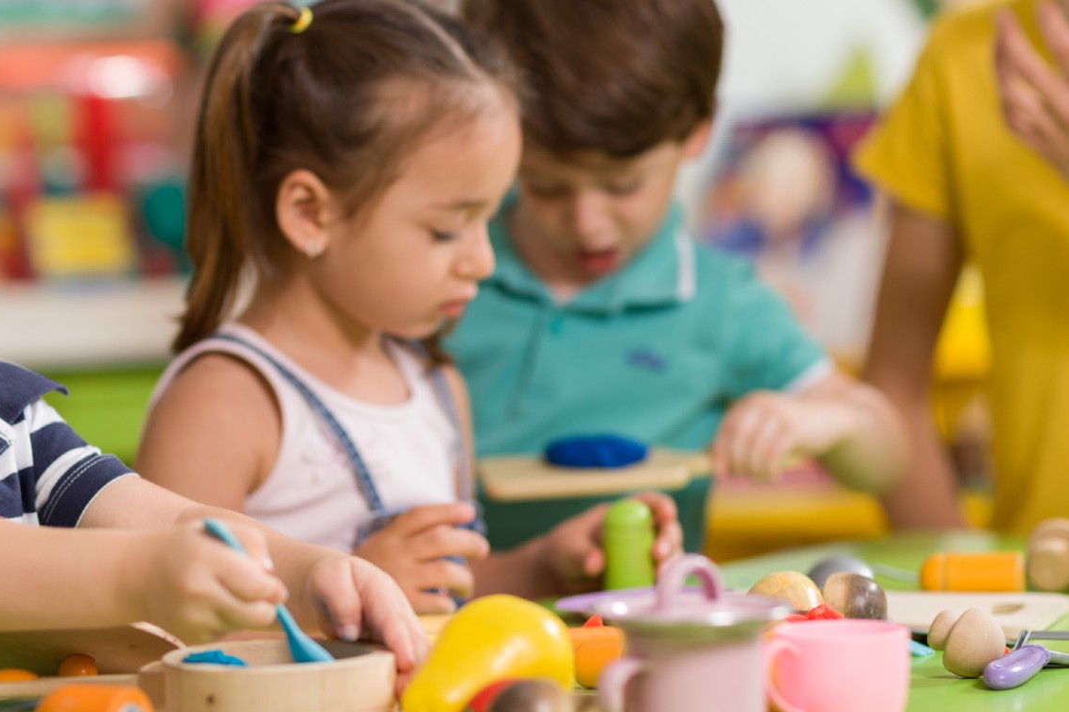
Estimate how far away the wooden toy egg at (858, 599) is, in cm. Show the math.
Opposite edges: (823, 596), (886, 596)
Actual size ≈ 2.8 cm
Apparent size = 886 - 823 = 63 px
Focal length ≈ 3840 px
Distance = focal length * actual size / apparent size = 3840 * 2.8 / 63 = 170.7 cm
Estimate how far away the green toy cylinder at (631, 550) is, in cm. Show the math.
Opposite edges: (627, 498), (632, 588)
Actual size ≈ 4.6 cm
Apparent size = sqrt((632 - 627)^2 + (588 - 498)^2) = 90 px
Distance = focal length * actual size / apparent size = 3840 * 4.6 / 90 = 196.3 cm
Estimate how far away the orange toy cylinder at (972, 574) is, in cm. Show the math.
Opposite edges: (919, 571), (1025, 571)
Actual size ≈ 5.2 cm
Apparent size = 1025 - 919 = 106 px
Distance = focal length * actual size / apparent size = 3840 * 5.2 / 106 = 188.4 cm
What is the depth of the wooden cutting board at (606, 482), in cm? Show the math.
Opposite edges: (479, 481), (712, 469)
Actual size ≈ 12.4 cm
Apparent size = sqrt((712 - 479)^2 + (481 - 469)^2) = 233 px
Distance = focal length * actual size / apparent size = 3840 * 12.4 / 233 = 204.4 cm
